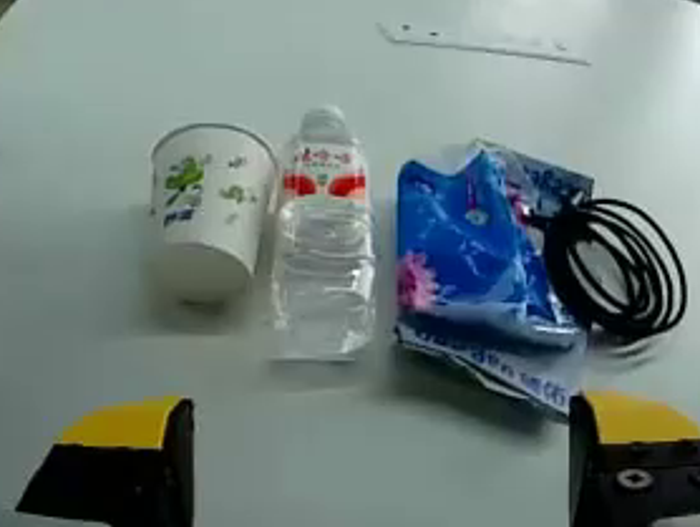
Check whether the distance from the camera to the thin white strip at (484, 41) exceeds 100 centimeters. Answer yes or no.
No.
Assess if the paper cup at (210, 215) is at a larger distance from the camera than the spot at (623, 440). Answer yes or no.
Yes.
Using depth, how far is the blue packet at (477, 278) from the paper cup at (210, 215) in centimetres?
Approximately 14.2 centimeters.
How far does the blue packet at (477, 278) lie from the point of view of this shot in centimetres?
Approximately 28.0 centimeters.
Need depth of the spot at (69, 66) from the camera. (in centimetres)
Approximately 41.3 centimeters.
